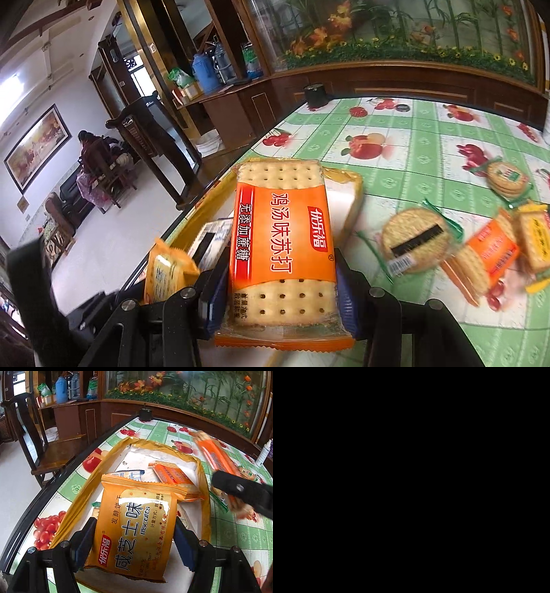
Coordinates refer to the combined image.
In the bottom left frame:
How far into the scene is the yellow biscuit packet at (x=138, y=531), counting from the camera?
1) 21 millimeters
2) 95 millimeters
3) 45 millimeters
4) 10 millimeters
2)
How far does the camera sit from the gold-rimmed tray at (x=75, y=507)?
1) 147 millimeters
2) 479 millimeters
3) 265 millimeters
1)
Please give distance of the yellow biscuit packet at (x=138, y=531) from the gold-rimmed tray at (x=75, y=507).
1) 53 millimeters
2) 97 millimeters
2)
